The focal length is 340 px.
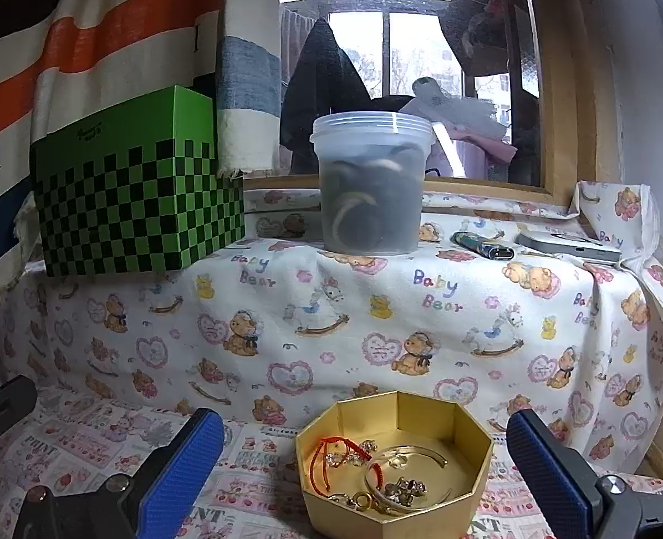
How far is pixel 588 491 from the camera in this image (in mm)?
48

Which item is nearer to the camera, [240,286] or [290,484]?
[290,484]

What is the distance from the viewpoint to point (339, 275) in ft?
0.757

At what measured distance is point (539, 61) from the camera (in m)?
0.318

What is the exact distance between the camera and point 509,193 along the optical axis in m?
0.345

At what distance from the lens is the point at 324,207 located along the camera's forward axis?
0.259 metres

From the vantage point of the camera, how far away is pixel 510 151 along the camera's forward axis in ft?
1.281

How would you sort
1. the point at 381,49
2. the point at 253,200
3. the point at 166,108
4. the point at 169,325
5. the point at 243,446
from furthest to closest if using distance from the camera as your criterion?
the point at 381,49 > the point at 253,200 > the point at 169,325 > the point at 243,446 > the point at 166,108

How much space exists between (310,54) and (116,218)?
53.0cm

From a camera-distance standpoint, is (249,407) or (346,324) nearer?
(346,324)

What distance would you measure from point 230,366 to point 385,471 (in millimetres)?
144

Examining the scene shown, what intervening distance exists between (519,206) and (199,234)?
301mm

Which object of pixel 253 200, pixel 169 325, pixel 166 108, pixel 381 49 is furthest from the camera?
pixel 381 49

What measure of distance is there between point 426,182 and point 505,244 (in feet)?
0.451

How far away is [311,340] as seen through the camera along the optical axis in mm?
245

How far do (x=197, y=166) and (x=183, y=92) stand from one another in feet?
0.193

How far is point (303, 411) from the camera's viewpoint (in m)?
0.259

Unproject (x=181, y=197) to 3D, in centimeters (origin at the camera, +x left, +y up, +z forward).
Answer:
(10.4, 5.2, 21.7)

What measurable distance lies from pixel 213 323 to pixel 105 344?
0.134 metres

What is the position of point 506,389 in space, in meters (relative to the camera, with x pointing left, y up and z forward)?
(-0.139, -0.093, 0.232)

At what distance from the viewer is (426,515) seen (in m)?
0.126

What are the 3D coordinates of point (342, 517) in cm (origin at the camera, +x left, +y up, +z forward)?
(-0.3, -12.3, 13.8)

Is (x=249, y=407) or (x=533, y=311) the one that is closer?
(x=533, y=311)
